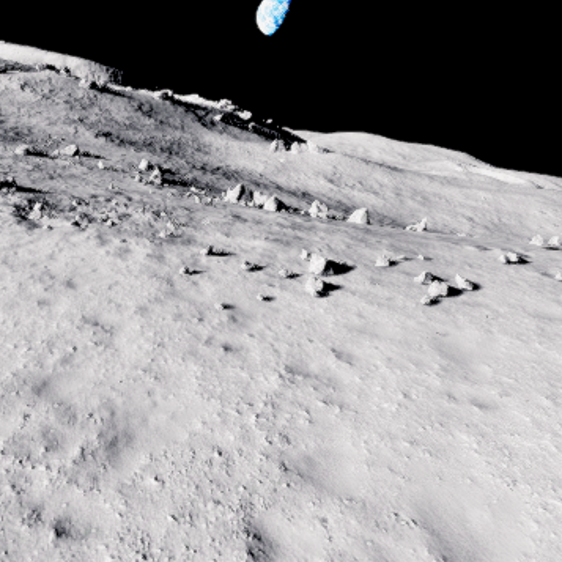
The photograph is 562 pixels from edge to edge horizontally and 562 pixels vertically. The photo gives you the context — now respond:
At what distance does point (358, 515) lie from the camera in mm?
6227

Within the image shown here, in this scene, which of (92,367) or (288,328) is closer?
(92,367)

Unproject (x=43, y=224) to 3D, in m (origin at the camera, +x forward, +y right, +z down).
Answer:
(16.19, -7.90, -1.91)

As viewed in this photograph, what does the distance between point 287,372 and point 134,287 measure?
15.6ft

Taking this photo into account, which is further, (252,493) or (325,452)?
(325,452)

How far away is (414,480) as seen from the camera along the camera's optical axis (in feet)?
22.3

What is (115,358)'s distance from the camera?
344 inches

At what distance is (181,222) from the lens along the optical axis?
18.7 metres

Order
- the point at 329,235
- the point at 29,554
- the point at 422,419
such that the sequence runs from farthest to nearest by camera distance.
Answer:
1. the point at 329,235
2. the point at 422,419
3. the point at 29,554

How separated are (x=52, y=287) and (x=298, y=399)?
639 cm

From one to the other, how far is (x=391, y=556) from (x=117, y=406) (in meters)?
4.03

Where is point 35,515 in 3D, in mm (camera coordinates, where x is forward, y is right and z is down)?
(5720, -2642, 2453)

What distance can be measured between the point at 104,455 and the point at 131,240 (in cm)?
979

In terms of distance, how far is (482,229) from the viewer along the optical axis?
62085 mm

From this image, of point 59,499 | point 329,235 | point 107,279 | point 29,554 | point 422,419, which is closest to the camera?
point 29,554

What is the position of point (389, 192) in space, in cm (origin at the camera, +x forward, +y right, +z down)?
(7533, 1614, -1353)

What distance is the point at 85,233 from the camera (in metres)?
15.6

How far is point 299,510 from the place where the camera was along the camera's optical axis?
6.21 meters

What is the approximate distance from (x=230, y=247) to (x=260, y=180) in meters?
52.3

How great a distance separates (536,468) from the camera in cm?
714

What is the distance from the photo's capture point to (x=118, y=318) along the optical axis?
10.00 metres

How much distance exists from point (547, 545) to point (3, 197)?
2079cm

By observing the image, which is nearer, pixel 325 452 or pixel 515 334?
pixel 325 452
